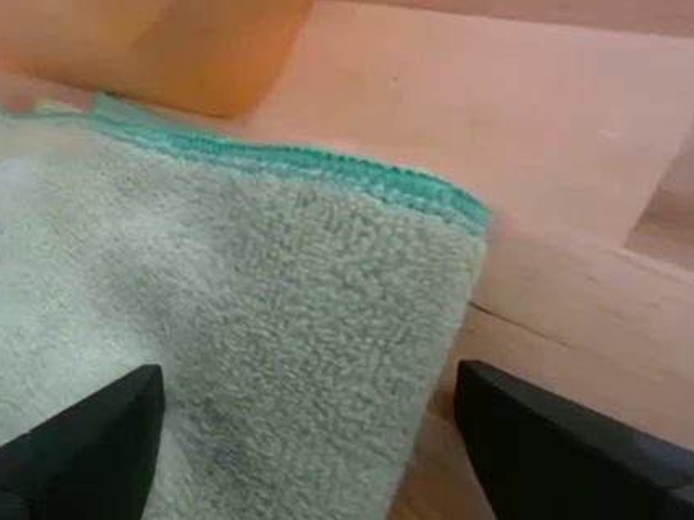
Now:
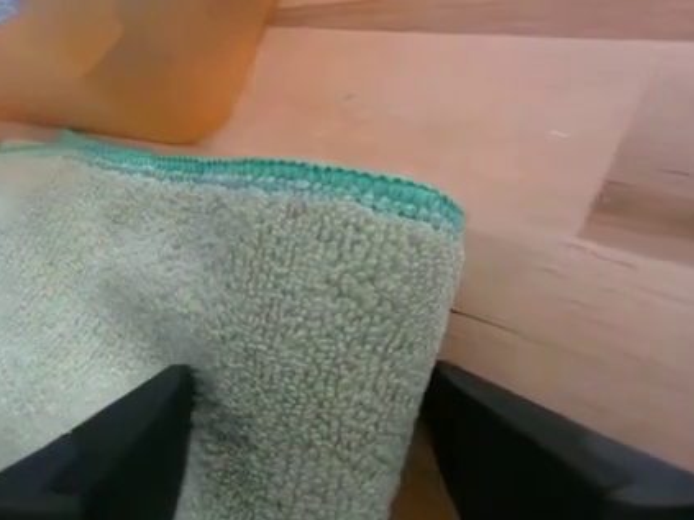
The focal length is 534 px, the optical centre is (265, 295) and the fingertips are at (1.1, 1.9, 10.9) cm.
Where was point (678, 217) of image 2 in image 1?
out of view
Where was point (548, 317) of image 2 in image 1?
[584, 326]
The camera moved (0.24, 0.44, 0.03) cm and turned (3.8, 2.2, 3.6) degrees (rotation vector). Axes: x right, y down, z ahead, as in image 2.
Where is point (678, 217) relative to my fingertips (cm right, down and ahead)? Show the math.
Same point in image 1: out of view, so can't triangulate
Estimated depth ~ 9.4 cm
Right of the camera = (x - centre x) * depth / focal length = (678 - 265) * 9.4 / 534 = 7.3 cm
Down from the camera = (y - centre y) * depth / focal length = (217 - 295) * 9.4 / 534 = -1.4 cm
Offset = (right, down, depth) - fingertips = (7.3, -1.4, 9.4) - (1.1, 1.9, 10.9) = (6.2, -3.3, -1.5) cm
Between the fingers? no
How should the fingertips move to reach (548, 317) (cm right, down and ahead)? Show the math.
Same point in image 1: (584, 326)
Lens distortion: small
Corrected for the turn = (584, 326) rotated by (-3.8, -2.2, -3.6) degrees = (561, 341)
Disparity in y = 341 - 317 = 24 px
Pixels from centre = 341 - 295 = 46 px
Depth = (focal length * move down - pixels from centre * move ahead) / disparity = (534 * 0.44 - 46 * 0.03) / 24 = (234.96 - 1.38) / 24 = 233.58 / 24 = 9.7 cm
Right of the camera = (x - centre x) * depth / focal length = (548 - 265) * 9.7 / 534 = 5.1 cm
Down from the camera = (y - centre y) * depth / focal length = (317 - 295) * 9.7 / 534 = 0.4 cm
Offset = (right, down, depth) - fingertips = (5.1, 0.4, 9.7) - (1.1, 1.9, 10.9) = (4.0, -1.5, -1.2) cm
Between the fingers? maybe
